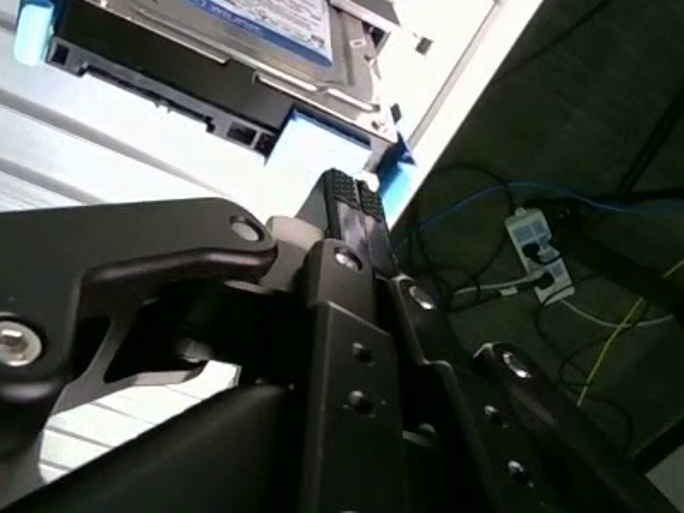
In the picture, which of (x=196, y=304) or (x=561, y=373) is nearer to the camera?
(x=196, y=304)

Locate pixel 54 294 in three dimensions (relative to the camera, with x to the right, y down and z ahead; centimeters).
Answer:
(-3.4, 0.4, 7.9)

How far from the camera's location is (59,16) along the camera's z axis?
0.580 feet

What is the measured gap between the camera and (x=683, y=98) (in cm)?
123.4

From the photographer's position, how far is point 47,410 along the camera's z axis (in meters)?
0.070

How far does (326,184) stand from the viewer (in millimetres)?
160

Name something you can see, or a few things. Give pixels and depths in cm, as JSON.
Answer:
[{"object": "disk", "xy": [208, 7], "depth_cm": 21.1}]

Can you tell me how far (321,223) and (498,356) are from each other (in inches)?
1.88

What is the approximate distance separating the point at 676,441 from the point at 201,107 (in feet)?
6.051

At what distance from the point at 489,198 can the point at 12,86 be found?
1.112 meters

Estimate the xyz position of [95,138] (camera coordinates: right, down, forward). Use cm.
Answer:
(-13.5, -6.5, 36.4)

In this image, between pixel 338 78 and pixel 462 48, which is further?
pixel 462 48

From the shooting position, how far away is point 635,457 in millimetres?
1799

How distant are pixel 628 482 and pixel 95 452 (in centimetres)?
47.4

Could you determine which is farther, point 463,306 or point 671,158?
point 463,306

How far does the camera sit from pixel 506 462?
0.287 ft

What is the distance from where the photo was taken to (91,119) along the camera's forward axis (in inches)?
14.09

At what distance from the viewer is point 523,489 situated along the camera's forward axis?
0.084m
